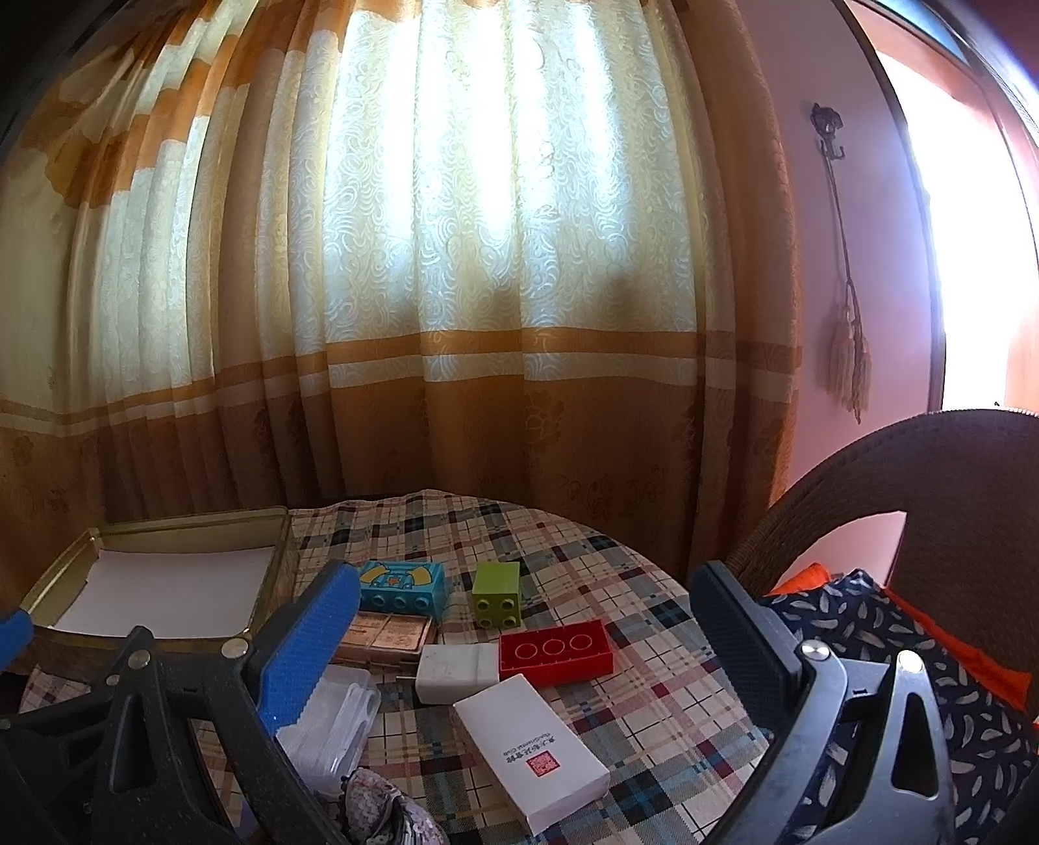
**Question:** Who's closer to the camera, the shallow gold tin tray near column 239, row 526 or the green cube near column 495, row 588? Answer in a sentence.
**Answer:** From the camera's viewpoint, the closer of the shallow gold tin tray near column 239, row 526 and the green cube near column 495, row 588 is the green cube.

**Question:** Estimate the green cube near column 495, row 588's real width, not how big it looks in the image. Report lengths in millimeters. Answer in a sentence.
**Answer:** The breadth of the green cube near column 495, row 588 is about 30 mm.

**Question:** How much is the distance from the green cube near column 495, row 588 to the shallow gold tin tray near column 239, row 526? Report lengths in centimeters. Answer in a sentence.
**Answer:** The actual distance between the green cube near column 495, row 588 and the shallow gold tin tray near column 239, row 526 is close to 27.0 cm.

